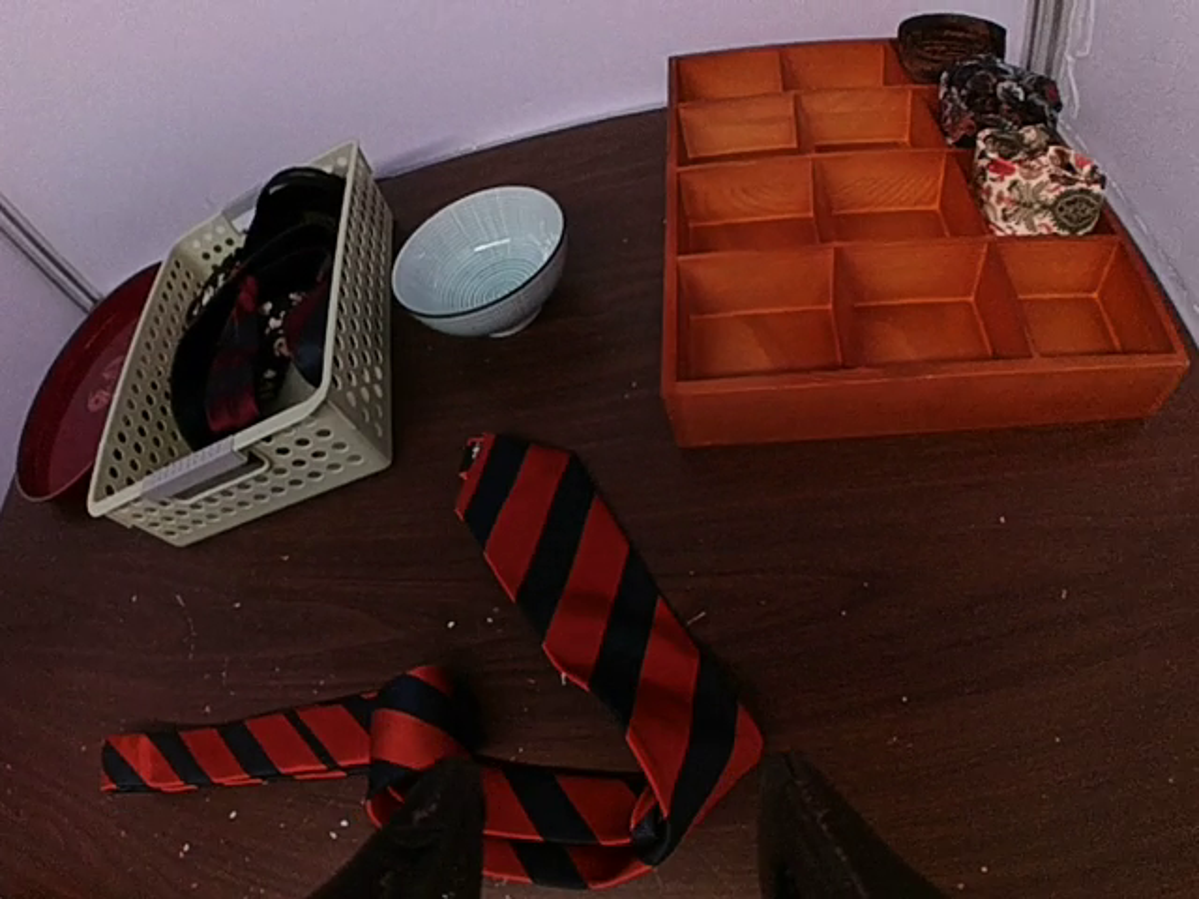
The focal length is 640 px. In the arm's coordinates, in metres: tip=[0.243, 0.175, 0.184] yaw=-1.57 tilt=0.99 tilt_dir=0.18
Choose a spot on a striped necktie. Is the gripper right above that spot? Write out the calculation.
Striped necktie: at (564, 828)
Going straight down, the gripper lands at: (718, 789)
Gap right in the picture ≈ -0.065 m
Gap up in the picture ≈ -0.015 m
Picture right, in the arm's axes = (cos(yaw), sin(yaw)) = (cos(-1.57), sin(-1.57)) = (0.001, -1.000)
Picture up, in the arm's axes = (-sin(yaw), cos(yaw)) = (1.000, 0.001)
Move = gap right · picture right + gap up · picture up = -0.065 · (0.001, -1.000) + (-0.015) · (1.000, 0.001) = (-0.015, 0.065) m
Target = tip + move = (0.243, 0.175) + (-0.015, 0.065) = (0.228, 0.240) m
Length of the move = √((-0.015)² + 0.065²) = 0.067 m
Lined up (within 0.02 m)? 0.067 ≥ 0.02, so no
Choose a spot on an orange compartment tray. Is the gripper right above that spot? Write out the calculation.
Orange compartment tray: at (847, 300)
Going straight down, the gripper lands at: (718, 789)
Gap right in the picture ≈ 0.088 m
Gap up in the picture ≈ 0.224 m
Picture right, in the arm's axes = (cos(yaw), sin(yaw)) = (cos(-1.57), sin(-1.57)) = (0.001, -1.000)
Picture up, in the arm's axes = (-sin(yaw), cos(yaw)) = (1.000, 0.001)
Move = gap right · picture right + gap up · picture up = 0.088 · (0.001, -1.000) + 0.224 · (1.000, 0.001) = (0.224, -0.088) m
Target = tip + move = (0.243, 0.175) + (0.224, -0.088) = (0.467, 0.087) m
Length of the move = √(0.224² + (-0.088)²) = 0.241 m
Lined up (within 0.02 m)? 0.241 ≥ 0.02, so no
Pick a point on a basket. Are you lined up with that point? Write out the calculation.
Basket: at (326, 441)
Going straight down, the gripper lands at: (718, 789)
Gap right in the picture ≈ -0.194 m
Gap up in the picture ≈ 0.172 m
Picture right, in the arm's axes = (cos(yaw), sin(yaw)) = (cos(-1.57), sin(-1.57)) = (0.001, -1.000)
Picture up, in the arm's axes = (-sin(yaw), cos(yaw)) = (1.000, 0.001)
Move = gap right · picture right + gap up · picture up = -0.194 · (0.001, -1.000) + 0.172 · (1.000, 0.001) = (0.172, 0.194) m
Target = tip + move = (0.243, 0.175) + (0.172, 0.194) = (0.415, 0.369) m
Length of the move = √(0.172² + 0.194²) = 0.259 m
Lined up (within 0.02 m)? 0.259 ≥ 0.02, so no
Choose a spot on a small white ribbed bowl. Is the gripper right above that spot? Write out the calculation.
Small white ribbed bowl: at (476, 272)
Going straight down, the gripper lands at: (718, 789)
Gap right in the picture ≈ -0.130 m
Gap up in the picture ≈ 0.307 m
Picture right, in the arm's axes = (cos(yaw), sin(yaw)) = (cos(-1.57), sin(-1.57)) = (0.001, -1.000)
Picture up, in the arm's axes = (-sin(yaw), cos(yaw)) = (1.000, 0.001)
Move = gap right · picture right + gap up · picture up = -0.130 · (0.001, -1.000) + 0.307 · (1.000, 0.001) = (0.307, 0.130) m
Target = tip + move = (0.243, 0.175) + (0.307, 0.130) = (0.550, 0.305) m
Length of the move = √(0.307² + 0.130²) = 0.333 m
Lined up (within 0.02 m)? 0.333 ≥ 0.02, so no
